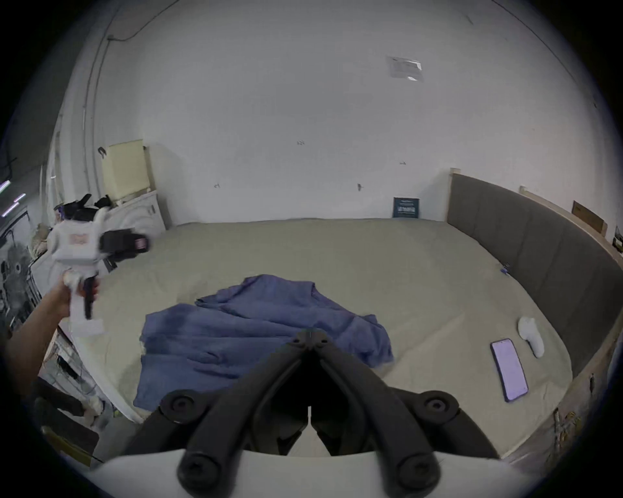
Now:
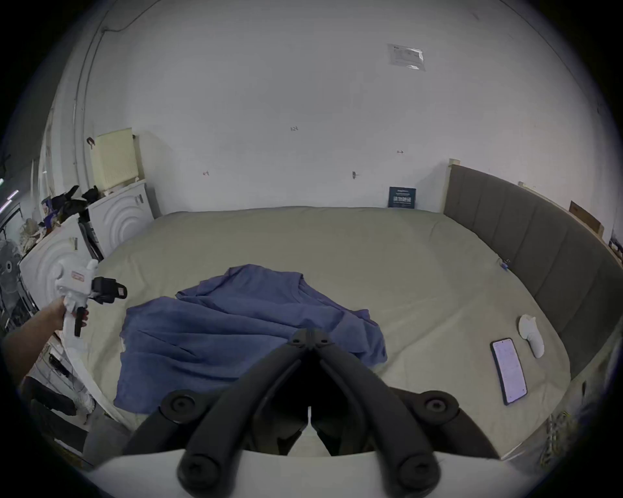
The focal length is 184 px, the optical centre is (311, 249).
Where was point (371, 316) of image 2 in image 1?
[378, 320]
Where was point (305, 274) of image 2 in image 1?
[316, 283]
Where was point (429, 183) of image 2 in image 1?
[431, 192]
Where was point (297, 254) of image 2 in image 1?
[308, 265]
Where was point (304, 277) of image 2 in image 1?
[315, 285]
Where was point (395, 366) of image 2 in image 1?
[399, 366]
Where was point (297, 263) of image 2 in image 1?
[309, 273]
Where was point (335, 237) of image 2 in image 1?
[343, 248]
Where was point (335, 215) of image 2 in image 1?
[342, 226]
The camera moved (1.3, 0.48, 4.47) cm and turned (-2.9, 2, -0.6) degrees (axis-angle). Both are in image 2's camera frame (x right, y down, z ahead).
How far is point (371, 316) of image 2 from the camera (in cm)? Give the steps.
In image 1: (378, 320)
Lens distortion: too large to triangulate
Depth ≈ 37.6 cm
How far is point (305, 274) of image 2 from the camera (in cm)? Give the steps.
In image 1: (316, 283)
Lens distortion: small
Without the rotation = (316, 283) rotated by (2.9, -2, 0.6) degrees = (309, 273)
Disparity in x = 309 − 305 = 4 px, too small to triangulate
Depth ≈ 51.5 cm
